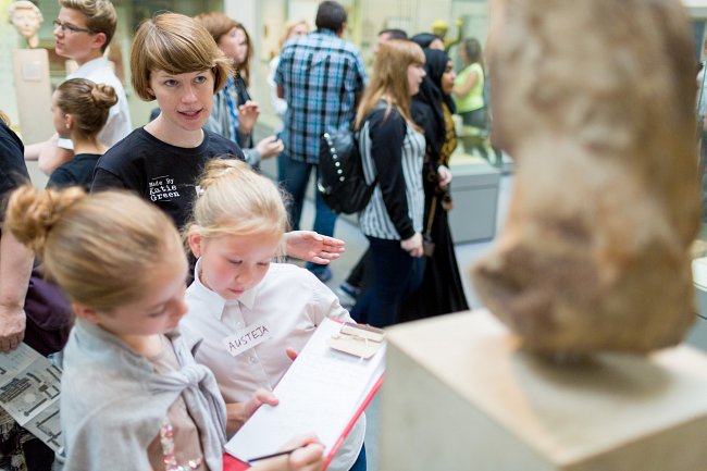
object length the backpack at (343, 172) = 0.3 m
distance the pencil at (273, 455) to the dark trousers at (387, 283) = 1.7 m
camera-nearest of the clipboard at (358, 339) and the backpack at (343, 172) = The clipboard
